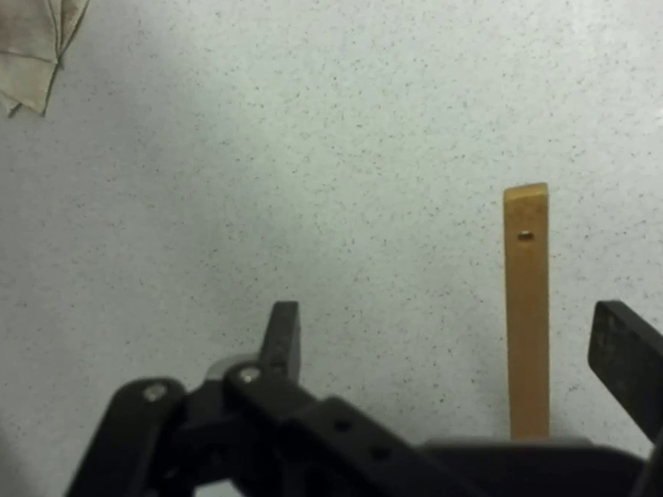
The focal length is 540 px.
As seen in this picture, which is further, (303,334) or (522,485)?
(303,334)

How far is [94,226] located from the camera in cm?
39.7

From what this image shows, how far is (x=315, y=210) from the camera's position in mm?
340

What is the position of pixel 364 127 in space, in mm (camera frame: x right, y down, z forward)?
(20, -73, 325)

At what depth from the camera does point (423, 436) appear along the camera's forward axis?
0.33 metres

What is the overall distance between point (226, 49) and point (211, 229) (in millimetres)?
118

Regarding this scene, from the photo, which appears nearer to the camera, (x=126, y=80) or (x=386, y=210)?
(x=386, y=210)

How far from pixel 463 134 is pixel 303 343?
0.16m

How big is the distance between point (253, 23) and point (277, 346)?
27.4cm

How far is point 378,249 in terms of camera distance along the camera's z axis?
1.077 ft

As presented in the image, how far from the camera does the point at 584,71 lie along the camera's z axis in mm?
284

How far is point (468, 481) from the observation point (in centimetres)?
8.5

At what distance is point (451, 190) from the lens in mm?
312

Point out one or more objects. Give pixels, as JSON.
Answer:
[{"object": "spatula handle", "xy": [528, 314]}]

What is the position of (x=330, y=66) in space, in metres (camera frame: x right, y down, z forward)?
(0.000, -0.111, 0.329)

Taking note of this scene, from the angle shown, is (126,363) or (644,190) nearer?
(644,190)

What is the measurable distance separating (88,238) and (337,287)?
19.4 cm

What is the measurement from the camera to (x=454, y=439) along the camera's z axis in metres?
0.32
